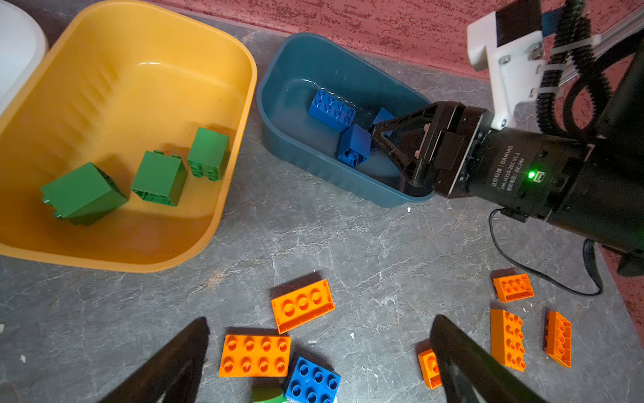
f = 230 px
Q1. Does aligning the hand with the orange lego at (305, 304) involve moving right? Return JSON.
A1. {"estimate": false}

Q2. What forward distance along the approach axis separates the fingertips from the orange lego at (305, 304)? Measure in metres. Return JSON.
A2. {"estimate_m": 0.112}

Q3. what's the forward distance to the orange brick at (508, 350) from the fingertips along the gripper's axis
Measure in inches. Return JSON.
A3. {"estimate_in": 4.7}

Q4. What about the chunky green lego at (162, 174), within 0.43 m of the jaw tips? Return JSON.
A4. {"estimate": true}

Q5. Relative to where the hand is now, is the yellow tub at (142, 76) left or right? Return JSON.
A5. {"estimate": "left"}

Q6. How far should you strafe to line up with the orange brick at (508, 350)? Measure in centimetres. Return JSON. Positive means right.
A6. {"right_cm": 25.1}

